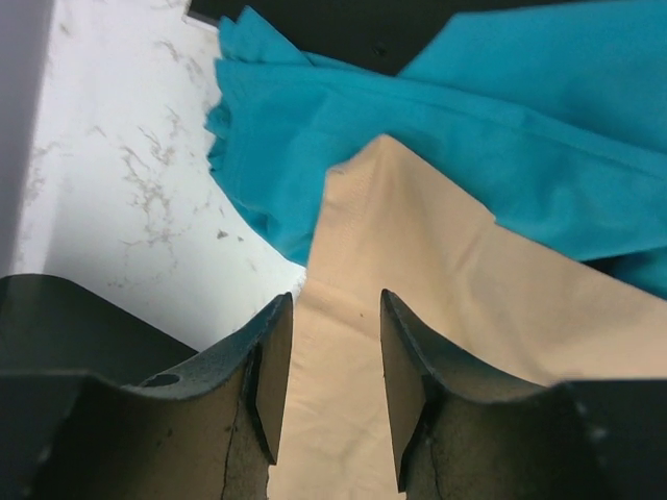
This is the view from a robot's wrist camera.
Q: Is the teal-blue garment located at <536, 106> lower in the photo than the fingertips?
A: Nope.
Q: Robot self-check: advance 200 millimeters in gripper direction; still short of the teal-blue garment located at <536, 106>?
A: Nope
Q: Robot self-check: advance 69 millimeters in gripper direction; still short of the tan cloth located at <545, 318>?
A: Nope
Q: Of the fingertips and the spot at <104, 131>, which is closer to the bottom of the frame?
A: The fingertips are nearer the bottom of the frame than the spot at <104, 131>.
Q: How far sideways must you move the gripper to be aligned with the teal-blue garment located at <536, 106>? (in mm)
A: About 99 millimeters to the right.
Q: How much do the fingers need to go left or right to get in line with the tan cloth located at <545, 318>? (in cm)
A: Should be 11.9 centimeters to the right.
